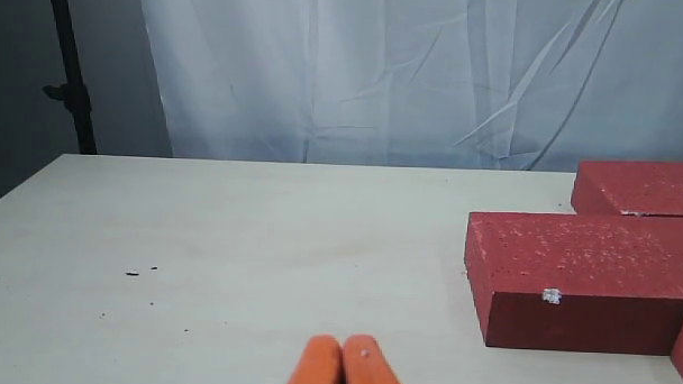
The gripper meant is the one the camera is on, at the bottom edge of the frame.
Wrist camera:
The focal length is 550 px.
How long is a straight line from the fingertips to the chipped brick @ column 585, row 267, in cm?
33.5 cm
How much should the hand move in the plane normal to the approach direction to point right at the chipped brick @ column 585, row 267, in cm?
right 17.9 cm, down 9.4 cm
